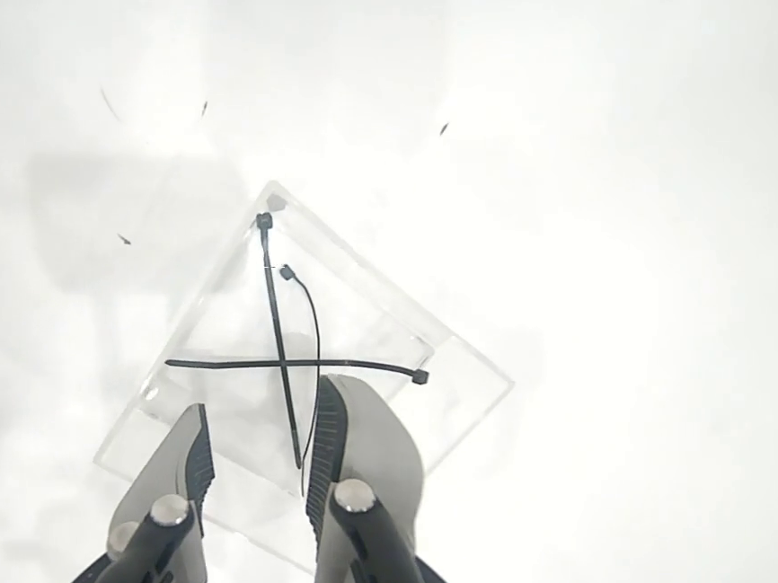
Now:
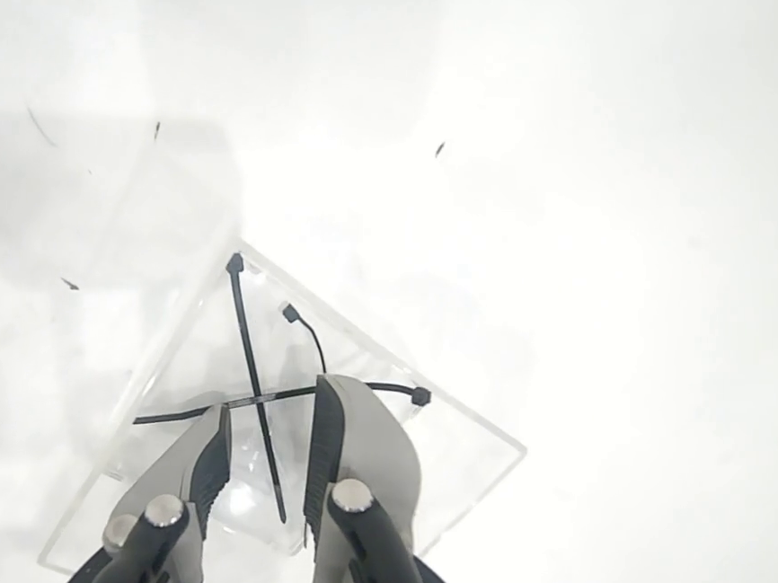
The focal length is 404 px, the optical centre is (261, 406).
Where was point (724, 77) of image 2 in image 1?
[695, 68]
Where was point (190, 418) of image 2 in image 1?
[219, 363]
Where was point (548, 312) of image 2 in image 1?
[540, 278]
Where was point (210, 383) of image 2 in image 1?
[238, 332]
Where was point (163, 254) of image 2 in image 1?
[203, 215]
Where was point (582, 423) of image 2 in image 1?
[575, 386]
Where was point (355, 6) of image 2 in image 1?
[371, 8]
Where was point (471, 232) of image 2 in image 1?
[469, 202]
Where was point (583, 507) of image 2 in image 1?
[578, 471]
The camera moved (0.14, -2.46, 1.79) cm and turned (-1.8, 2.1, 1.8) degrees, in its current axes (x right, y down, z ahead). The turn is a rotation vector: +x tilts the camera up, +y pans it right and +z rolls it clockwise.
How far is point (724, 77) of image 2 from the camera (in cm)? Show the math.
Match in image 1: (695, 68)
Lens distortion: too large to triangulate
Depth ≈ 11.0 cm
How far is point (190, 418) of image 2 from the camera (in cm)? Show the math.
Match in image 1: (219, 363)
Lens distortion: small
Corrected for the turn = (219, 363) rotated by (1.8, -2.1, -1.8) degrees = (202, 351)
Shift in y = 351 - 418 = -67 px
Pixels from centre = 351 - 406 = -55 px
Depth = (focal length · move down - pixels from centre · move ahead) / shift = (404 · (-2.46) - (-55) · 1.79) / (-67) = (-993.84 - (-98.45)) / (-67) = -895.39 / (-67) = 13.4 cm
